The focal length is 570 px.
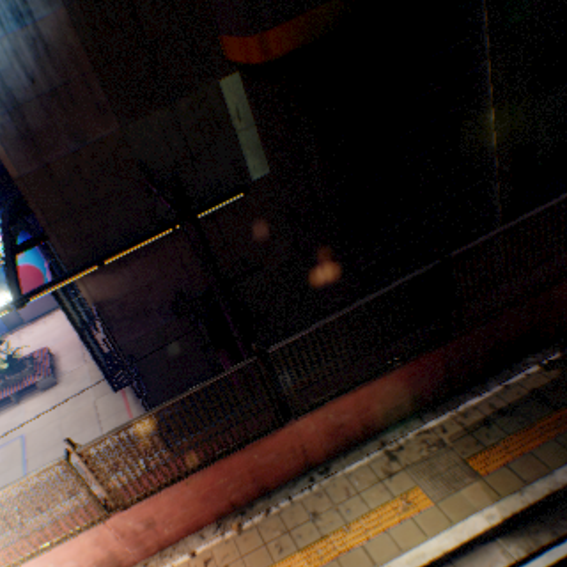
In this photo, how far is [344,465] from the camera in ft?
25.5

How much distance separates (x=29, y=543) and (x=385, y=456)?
16.2ft

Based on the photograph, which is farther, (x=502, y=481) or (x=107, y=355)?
(x=107, y=355)

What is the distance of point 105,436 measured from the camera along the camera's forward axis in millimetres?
6179

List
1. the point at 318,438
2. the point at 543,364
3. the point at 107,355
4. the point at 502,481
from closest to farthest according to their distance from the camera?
the point at 502,481
the point at 318,438
the point at 543,364
the point at 107,355

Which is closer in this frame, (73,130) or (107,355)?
(73,130)

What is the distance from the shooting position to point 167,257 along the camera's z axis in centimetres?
1771

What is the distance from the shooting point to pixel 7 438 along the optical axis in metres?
20.7

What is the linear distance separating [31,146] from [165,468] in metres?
11.1

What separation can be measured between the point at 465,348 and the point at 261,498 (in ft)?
11.5

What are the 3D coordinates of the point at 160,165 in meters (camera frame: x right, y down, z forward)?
(-3.61, -3.29, 16.61)

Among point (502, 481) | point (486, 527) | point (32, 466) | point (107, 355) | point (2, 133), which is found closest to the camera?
point (486, 527)

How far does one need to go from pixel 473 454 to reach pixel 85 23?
529 inches

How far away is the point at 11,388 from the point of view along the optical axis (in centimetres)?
2261

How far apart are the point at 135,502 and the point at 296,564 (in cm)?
216

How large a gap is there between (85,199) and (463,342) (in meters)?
11.8

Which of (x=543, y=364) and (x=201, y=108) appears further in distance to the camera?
(x=201, y=108)

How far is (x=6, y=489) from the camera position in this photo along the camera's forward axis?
5.90 m

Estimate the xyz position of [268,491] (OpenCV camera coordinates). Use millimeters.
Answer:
(-220, 2936, 7648)

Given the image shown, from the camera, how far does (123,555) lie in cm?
704

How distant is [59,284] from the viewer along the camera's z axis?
48.4 ft

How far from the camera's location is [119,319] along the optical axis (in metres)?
17.8

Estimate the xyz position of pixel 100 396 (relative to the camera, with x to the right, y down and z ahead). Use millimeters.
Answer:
(-7269, 4473, 21343)
